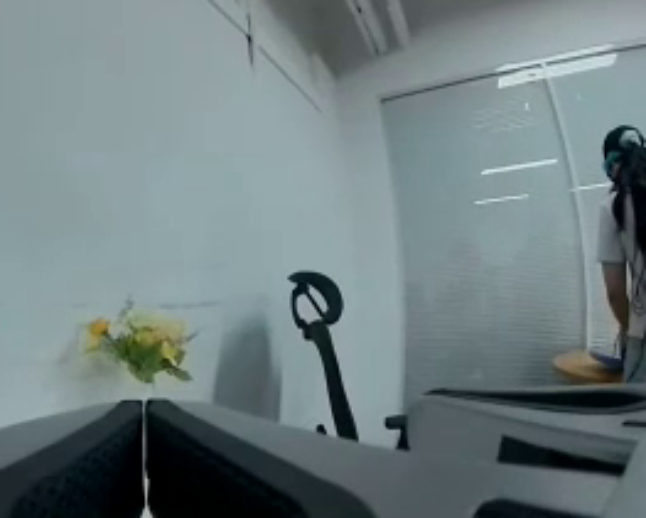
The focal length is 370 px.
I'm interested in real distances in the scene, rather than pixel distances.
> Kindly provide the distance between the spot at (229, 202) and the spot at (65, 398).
29.0 inches
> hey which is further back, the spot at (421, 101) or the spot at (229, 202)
The spot at (421, 101)
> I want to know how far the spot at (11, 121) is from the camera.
16.6 inches
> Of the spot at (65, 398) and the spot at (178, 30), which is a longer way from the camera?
The spot at (178, 30)
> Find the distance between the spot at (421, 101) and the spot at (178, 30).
77.8 inches
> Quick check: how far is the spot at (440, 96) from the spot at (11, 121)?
101.2 inches
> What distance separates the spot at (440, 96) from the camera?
98.0 inches
